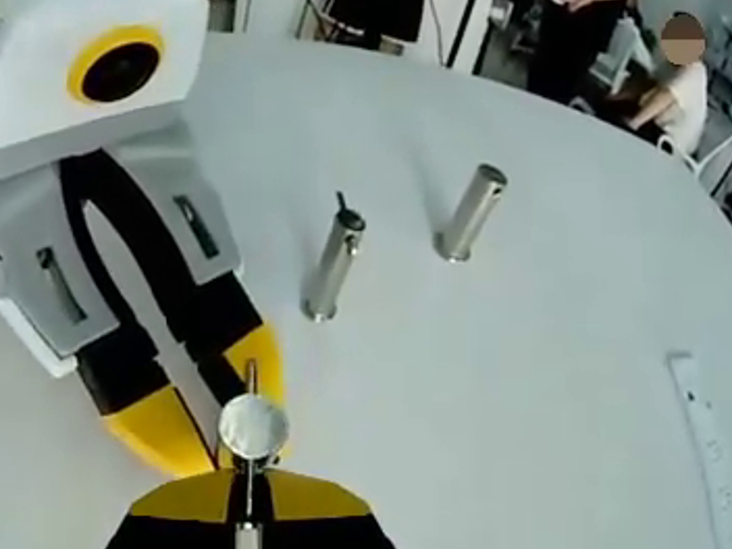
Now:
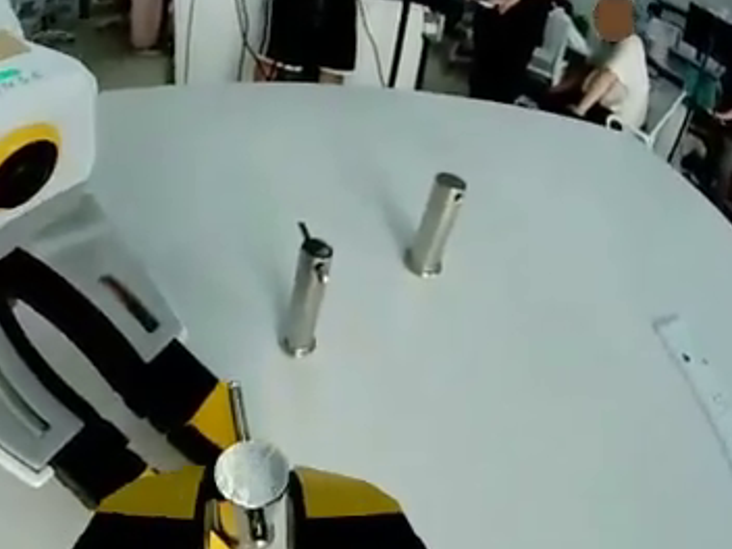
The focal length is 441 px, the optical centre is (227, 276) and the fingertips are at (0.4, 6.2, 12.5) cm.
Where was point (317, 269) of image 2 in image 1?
[347, 240]
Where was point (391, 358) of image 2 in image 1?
[407, 339]
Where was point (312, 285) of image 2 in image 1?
[341, 255]
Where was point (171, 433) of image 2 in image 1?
[203, 364]
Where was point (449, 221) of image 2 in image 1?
[484, 213]
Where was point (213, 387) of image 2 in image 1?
[254, 327]
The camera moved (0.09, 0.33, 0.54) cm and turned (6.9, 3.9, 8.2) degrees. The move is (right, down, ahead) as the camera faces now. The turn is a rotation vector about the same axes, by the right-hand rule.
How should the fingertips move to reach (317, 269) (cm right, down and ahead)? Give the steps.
In image 1: (347, 240)
Lens distortion: too large to triangulate
Depth: about 17.3 cm
Right of the camera = (x - centre x) * depth / focal length = (317 - 227) * 17.3 / 441 = 3.5 cm
Down from the camera = (y - centre y) * depth / focal length = (269 - 276) * 17.3 / 441 = -0.3 cm
Offset = (right, down, depth) - fingertips = (3.5, -0.3, 17.3) - (0.4, 6.2, 12.5) = (3.1, -6.5, 4.8) cm
Would closing now pinch that exact spot? no
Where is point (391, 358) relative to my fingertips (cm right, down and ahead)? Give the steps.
In image 1: (407, 339)
Lens distortion: small
Without the rotation = (407, 339) rotated by (-6.9, -3.9, -8.2) degrees = (387, 367)
Parallax in y = 367 - 358 = 9 px, too small to triangulate
Depth: about 21.1 cm
Right of the camera: about 8.4 cm
Down from the camera: about 4.2 cm
Offset = (right, down, depth) - fingertips = (8.4, 4.2, 21.1) - (0.4, 6.2, 12.5) = (8.0, -2.0, 8.6) cm
Would closing now pinch that exact spot? no
